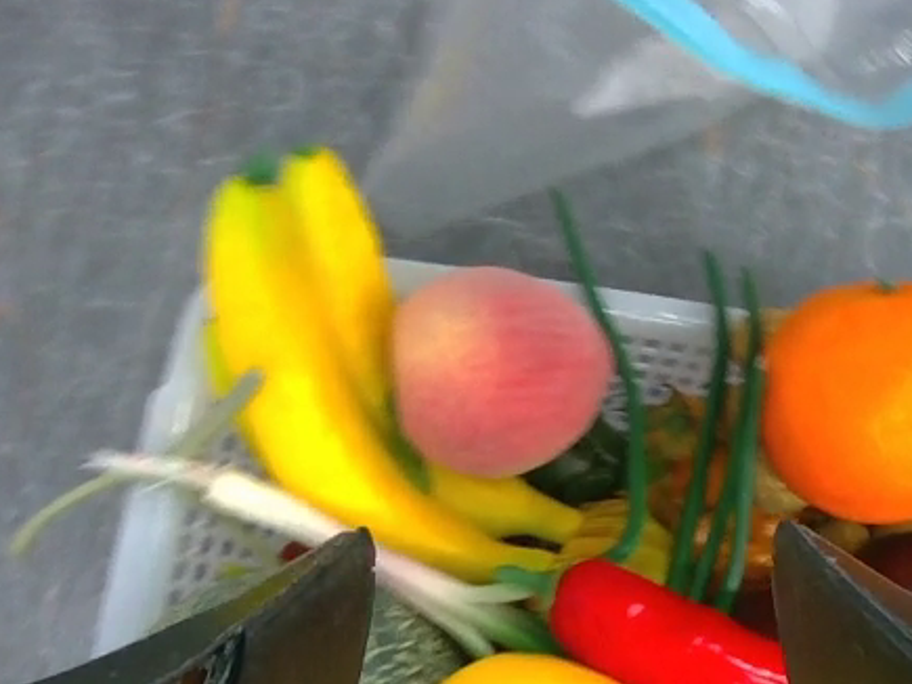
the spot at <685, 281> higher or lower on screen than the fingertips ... higher
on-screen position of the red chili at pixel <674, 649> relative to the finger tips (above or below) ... below
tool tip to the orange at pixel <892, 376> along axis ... 77 millimeters
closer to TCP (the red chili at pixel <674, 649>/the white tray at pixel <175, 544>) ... the red chili
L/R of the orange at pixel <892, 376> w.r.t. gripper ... right
